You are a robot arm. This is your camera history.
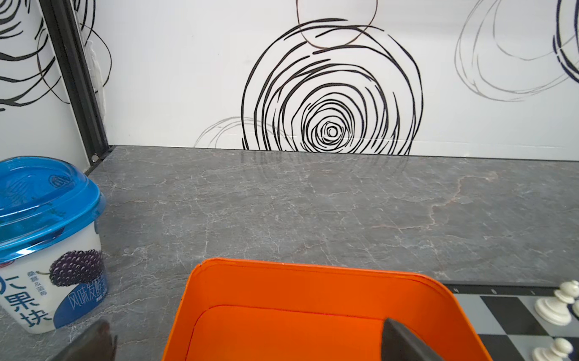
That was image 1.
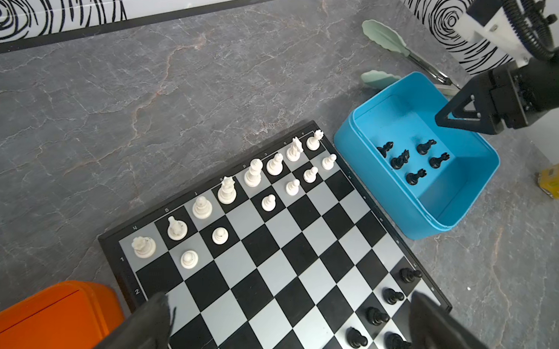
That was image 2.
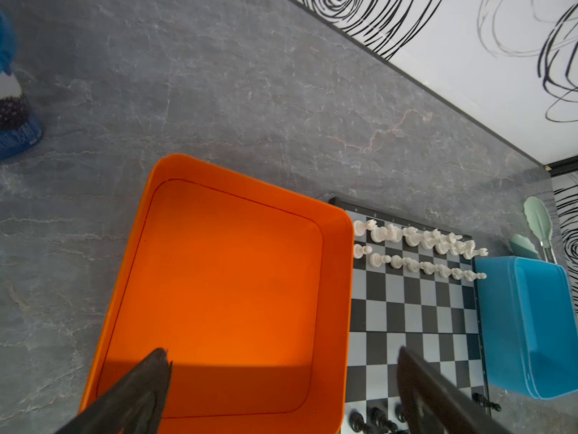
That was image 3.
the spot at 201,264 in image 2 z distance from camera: 10.3 in
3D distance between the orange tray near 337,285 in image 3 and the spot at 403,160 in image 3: 9.8 in
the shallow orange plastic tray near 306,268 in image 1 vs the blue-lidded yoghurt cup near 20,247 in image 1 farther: The shallow orange plastic tray
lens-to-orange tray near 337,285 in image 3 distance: 9.5 in
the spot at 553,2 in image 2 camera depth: 16.6 in
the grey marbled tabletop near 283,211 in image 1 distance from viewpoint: 14.1 in
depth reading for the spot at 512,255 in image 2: 14.6 in
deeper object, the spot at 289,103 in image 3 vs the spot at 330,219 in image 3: The spot at 289,103 in image 3
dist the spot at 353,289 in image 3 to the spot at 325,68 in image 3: 11.3 in
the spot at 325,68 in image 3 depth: 13.8 in
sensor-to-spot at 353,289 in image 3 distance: 10.9 in
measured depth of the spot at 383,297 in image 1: 9.2 in
